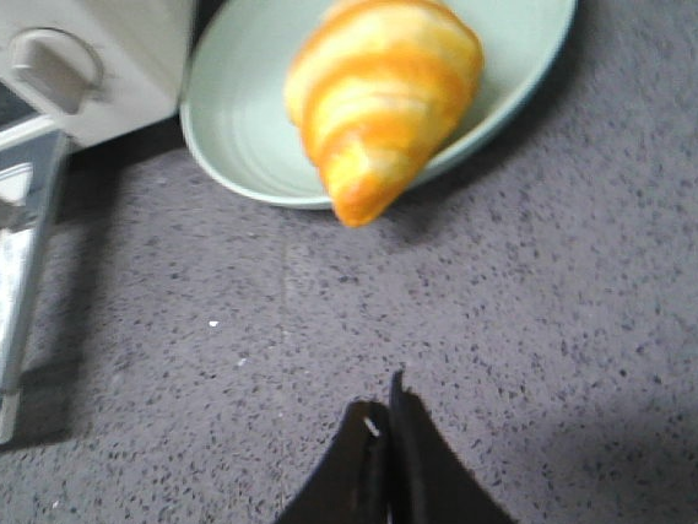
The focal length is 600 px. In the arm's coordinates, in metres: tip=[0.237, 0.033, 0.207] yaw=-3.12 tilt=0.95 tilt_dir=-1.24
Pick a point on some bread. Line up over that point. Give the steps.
Bread: pixel (382, 98)
Where the gripper would land: (511, 517)
Error right in the picture ≈ -0.014 m
Error up in the picture ≈ 0.132 m
Picture right, in the arm's axes = (cos(yaw), sin(yaw)) = (cos(-3.12), sin(-3.12)) = (-1.000, -0.022)
Picture up, in the arm's axes = (-sin(yaw), cos(yaw)) = (0.022, -1.000)
Move = error right × picture right + error up × picture up = -0.014 × (-1.000, -0.022) + 0.132 × (0.022, -1.000) = (0.017, -0.132) m
New position = tip + move = (0.237, 0.033) + (0.017, -0.132) = (0.254, -0.099) m
Distance to move = √(0.017² + (-0.132)²) = 0.133 m
Lined up already (within 0.02 m)? 0.133 ≥ 0.02, so no
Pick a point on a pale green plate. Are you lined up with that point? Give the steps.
Pale green plate: pixel (237, 117)
Where the gripper would land: (511, 517)
Error right in the picture ≈ -0.115 m
Error up in the picture ≈ 0.204 m
Picture right, in the arm's axes = (cos(yaw), sin(yaw)) = (cos(-3.12), sin(-3.12)) = (-1.000, -0.022)
Picture up, in the arm's axes = (-sin(yaw), cos(yaw)) = (0.022, -1.000)
Move = error right × picture right + error up × picture up = -0.115 × (-1.000, -0.022) + 0.204 × (0.022, -1.000) = (0.119, -0.201) m
New position = tip + move = (0.237, 0.033) + (0.119, -0.201) = (0.356, -0.168) m
Distance to move = √(0.119² + (-0.201)²) = 0.234 m
Lined up (within 0.02 m)? 0.234 ≥ 0.02, so no
